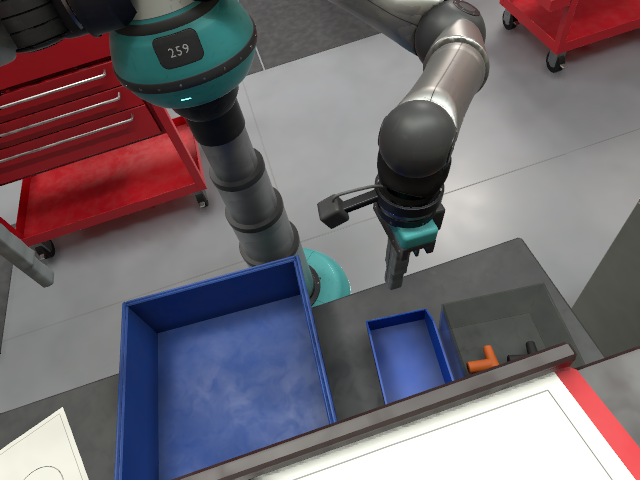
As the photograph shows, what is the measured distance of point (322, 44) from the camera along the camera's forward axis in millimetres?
2829

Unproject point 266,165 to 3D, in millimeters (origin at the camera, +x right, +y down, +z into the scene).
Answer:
(-267, -372, 2313)

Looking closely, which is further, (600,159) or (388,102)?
(388,102)

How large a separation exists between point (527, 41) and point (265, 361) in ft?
8.181

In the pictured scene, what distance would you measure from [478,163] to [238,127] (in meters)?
1.519

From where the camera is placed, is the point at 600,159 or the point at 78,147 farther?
the point at 600,159

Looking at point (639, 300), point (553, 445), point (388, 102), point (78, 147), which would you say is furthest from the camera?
point (388, 102)

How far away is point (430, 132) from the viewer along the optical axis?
389 millimetres

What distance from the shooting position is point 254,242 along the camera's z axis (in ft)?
3.612

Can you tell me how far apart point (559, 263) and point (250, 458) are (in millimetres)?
1792

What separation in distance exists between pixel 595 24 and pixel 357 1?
2.291 metres

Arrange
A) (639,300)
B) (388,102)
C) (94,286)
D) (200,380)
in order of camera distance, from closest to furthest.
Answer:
(200,380) → (639,300) → (94,286) → (388,102)

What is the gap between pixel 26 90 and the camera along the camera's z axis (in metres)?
1.537

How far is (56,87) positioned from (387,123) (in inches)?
60.77

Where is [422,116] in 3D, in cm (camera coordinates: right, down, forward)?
(8.6, -10.4, 39.1)

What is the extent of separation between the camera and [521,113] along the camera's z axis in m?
2.240

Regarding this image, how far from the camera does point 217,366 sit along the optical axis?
2.690 ft

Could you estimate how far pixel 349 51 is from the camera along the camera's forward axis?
2.752 metres

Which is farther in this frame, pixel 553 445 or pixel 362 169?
pixel 362 169

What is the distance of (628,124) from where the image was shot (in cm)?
209.6

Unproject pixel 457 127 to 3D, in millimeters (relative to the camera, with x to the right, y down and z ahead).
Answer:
(125, -102, 422)

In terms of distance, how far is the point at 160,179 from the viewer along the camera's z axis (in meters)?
2.172

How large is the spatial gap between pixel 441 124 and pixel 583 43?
2.337 m
